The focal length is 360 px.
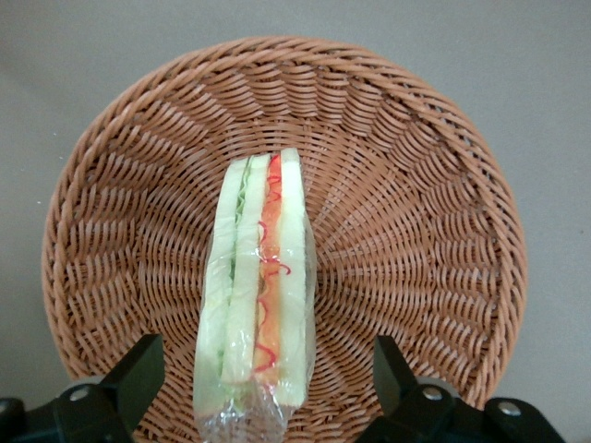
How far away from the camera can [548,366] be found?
277mm

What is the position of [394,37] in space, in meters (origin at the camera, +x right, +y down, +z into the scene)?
(0.067, -0.130, 0.246)

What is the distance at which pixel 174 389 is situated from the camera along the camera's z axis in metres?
0.263

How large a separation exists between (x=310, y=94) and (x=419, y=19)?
0.099 m

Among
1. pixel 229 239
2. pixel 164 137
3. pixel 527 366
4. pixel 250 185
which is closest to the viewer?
pixel 229 239

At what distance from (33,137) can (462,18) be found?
31.6 cm

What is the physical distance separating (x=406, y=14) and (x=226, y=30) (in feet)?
0.408

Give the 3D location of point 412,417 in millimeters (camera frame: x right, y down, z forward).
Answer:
(30, 50, 93)

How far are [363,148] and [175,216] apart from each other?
0.140 metres

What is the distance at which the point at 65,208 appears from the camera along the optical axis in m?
0.212

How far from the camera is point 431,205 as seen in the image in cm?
24.2

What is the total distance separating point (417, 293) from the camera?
25.8 centimetres

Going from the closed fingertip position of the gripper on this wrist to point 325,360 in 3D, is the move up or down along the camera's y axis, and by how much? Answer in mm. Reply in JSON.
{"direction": "down", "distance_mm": 49}

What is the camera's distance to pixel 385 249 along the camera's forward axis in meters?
0.252

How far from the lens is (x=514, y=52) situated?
245mm

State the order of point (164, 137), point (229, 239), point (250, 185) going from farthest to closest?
point (164, 137)
point (250, 185)
point (229, 239)

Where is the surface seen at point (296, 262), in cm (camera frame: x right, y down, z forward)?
(-0.1, 1.8, 17.7)

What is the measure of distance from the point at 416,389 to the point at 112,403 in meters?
0.092

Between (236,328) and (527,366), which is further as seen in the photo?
(527,366)

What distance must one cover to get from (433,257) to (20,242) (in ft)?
1.016

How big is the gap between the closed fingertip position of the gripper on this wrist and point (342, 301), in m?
0.107

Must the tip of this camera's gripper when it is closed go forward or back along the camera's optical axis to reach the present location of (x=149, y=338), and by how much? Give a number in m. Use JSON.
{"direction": "back", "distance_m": 0.023}

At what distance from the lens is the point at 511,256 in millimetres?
209

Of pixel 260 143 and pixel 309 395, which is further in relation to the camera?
pixel 309 395

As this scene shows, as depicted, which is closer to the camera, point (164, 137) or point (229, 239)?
point (229, 239)

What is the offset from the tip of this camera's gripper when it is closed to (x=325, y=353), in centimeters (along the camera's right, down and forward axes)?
(3.3, 4.3, 10.5)

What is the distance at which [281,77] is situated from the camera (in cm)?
21.0
